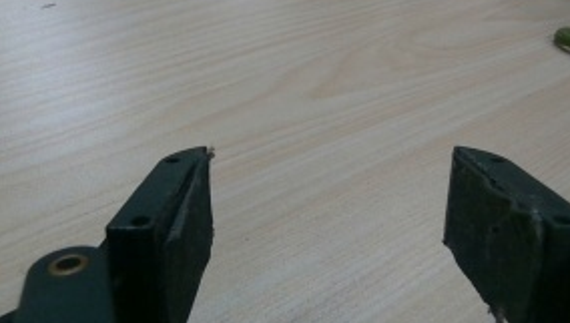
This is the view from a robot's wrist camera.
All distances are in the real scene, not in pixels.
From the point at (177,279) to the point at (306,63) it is 184 mm.
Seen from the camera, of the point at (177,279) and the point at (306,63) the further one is the point at (306,63).
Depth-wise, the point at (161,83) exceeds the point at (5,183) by 50 mm.
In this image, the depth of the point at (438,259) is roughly 160 mm.
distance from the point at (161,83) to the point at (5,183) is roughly 83 mm
